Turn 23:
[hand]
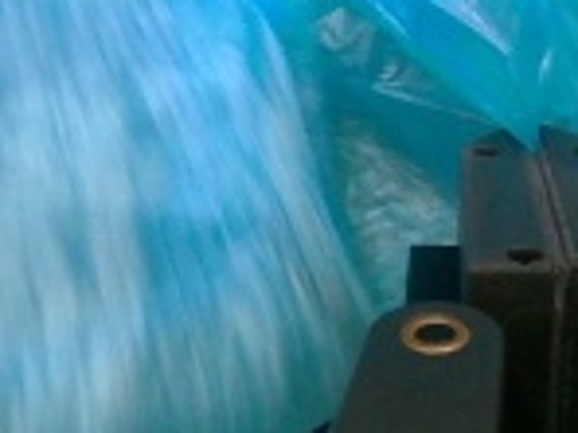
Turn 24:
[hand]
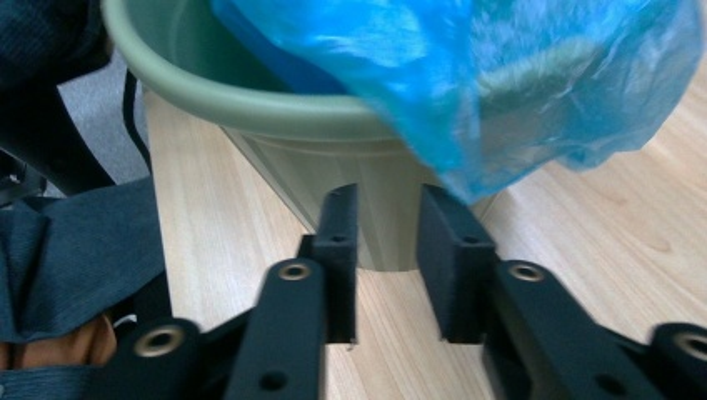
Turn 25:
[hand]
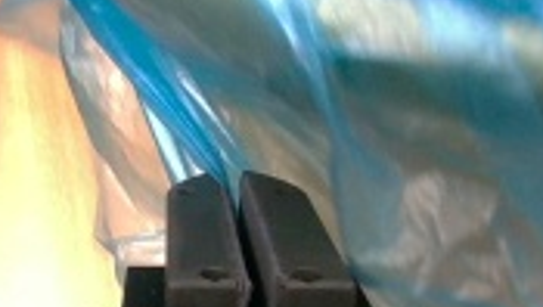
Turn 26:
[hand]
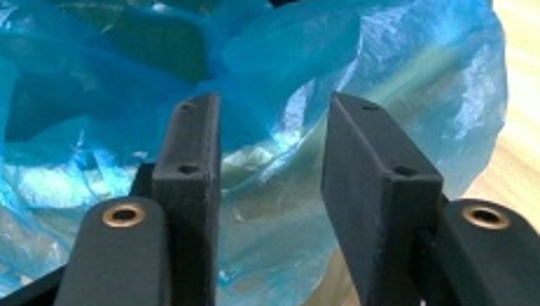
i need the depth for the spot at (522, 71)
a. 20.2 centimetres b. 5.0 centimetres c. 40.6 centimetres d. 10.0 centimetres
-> c. 40.6 centimetres
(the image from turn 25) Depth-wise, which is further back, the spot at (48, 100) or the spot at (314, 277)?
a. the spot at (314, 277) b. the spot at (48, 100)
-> b. the spot at (48, 100)
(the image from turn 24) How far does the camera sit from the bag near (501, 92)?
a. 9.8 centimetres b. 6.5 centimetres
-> a. 9.8 centimetres
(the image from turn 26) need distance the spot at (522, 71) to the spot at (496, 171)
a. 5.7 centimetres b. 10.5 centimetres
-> b. 10.5 centimetres
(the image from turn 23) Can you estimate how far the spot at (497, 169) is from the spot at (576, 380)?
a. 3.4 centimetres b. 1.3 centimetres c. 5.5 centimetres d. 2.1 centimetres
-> a. 3.4 centimetres
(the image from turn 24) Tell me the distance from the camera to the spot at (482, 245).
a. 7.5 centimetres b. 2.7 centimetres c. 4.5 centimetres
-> a. 7.5 centimetres
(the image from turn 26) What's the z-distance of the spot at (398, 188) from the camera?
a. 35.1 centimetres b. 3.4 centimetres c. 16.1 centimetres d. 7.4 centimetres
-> d. 7.4 centimetres
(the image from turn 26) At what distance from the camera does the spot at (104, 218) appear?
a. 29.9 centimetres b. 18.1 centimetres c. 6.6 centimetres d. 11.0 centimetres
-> c. 6.6 centimetres
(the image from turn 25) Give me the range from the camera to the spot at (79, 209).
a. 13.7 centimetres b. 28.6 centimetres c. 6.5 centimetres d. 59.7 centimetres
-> b. 28.6 centimetres
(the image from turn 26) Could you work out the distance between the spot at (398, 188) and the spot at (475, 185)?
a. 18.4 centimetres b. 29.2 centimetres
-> b. 29.2 centimetres
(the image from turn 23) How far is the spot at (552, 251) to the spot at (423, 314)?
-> 1.5 centimetres
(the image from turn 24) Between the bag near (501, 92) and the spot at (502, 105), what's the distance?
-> 0.4 centimetres
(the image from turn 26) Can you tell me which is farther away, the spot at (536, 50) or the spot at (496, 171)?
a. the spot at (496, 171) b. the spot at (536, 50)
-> b. the spot at (536, 50)
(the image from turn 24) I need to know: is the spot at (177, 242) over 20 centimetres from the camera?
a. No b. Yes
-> b. Yes
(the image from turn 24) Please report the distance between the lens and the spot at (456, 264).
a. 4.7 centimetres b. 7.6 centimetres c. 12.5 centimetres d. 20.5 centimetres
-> b. 7.6 centimetres
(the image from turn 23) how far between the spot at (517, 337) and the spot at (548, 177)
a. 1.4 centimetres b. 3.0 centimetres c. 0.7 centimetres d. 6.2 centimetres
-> b. 3.0 centimetres
